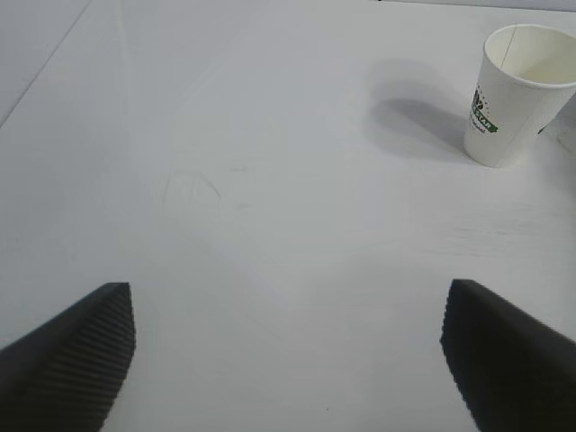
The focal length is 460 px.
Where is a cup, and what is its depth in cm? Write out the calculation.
Position in the image: (508, 119)
Edge pixels: (509, 165), (539, 25)
Apparent size = √((539 - 509)² + (165 - 25)²) = 143 px
True size ≈ 13.1 cm
Depth = focal length × true size / apparent size = 460 × 13.1 / 143 = 42.1 cm
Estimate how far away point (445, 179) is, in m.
0.470
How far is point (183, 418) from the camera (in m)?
0.342
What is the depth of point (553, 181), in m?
0.467
